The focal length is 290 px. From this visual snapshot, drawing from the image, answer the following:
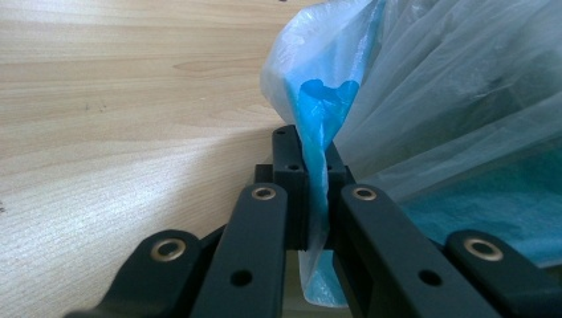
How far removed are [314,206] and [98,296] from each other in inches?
5.71

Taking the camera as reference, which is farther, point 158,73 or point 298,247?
point 158,73

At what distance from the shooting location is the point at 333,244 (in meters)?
0.09

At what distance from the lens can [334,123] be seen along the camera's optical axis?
0.333ft

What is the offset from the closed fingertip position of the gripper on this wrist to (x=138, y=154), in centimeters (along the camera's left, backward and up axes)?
(10.7, -9.8, -0.1)

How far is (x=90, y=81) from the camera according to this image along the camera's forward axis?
209mm

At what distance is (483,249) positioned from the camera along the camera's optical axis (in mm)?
61

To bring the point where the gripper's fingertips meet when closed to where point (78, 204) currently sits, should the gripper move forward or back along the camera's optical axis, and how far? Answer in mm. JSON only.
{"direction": "forward", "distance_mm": 64}

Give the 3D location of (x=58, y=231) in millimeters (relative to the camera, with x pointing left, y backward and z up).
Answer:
(125, -161, -41)

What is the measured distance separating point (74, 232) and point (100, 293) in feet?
0.12

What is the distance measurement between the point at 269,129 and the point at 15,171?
195 mm

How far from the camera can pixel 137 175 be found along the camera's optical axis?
199mm

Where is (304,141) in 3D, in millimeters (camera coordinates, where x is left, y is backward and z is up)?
(-8, -97, 6)

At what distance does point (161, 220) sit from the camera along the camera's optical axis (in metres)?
0.20

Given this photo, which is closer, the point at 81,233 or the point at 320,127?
the point at 320,127

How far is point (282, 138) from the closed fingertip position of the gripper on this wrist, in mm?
8

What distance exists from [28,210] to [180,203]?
84mm

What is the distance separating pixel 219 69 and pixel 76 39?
11.9cm

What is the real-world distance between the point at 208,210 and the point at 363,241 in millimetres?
171

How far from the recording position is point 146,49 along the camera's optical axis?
0.819 ft

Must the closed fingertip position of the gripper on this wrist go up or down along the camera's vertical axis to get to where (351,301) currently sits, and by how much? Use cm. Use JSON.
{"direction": "down", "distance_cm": 4.1}

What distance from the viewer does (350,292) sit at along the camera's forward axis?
0.244 feet

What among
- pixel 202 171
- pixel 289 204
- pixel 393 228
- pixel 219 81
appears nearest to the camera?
pixel 393 228

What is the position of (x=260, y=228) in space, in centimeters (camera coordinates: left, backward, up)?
(0.5, -6.5, -1.6)

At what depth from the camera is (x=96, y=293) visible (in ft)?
0.52

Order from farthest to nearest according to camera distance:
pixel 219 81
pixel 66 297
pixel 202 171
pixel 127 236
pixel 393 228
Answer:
pixel 219 81, pixel 202 171, pixel 127 236, pixel 66 297, pixel 393 228

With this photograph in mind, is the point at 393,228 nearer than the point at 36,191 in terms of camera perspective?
Yes
